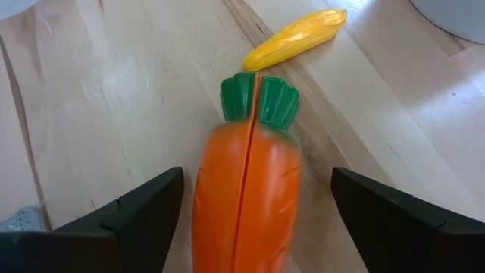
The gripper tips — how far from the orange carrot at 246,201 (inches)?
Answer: Distance is 1.4 in.
